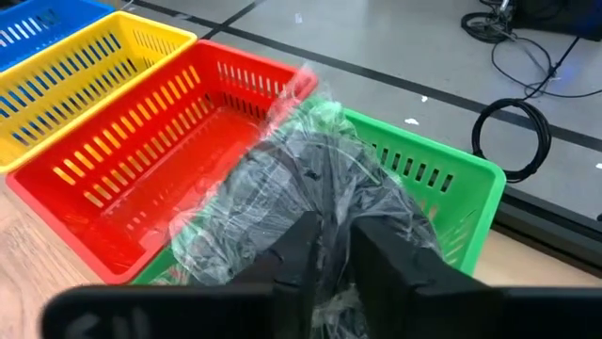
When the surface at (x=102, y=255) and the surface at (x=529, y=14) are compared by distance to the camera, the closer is the surface at (x=102, y=255).
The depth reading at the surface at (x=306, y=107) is 15 centimetres.
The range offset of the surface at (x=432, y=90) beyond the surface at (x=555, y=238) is 133 centimetres.
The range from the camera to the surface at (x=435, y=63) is 162 centimetres.
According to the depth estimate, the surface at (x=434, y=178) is 16 centimetres from the camera.
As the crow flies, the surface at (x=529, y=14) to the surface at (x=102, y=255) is 229 centimetres.
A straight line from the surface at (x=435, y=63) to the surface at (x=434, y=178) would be 169 centimetres long.
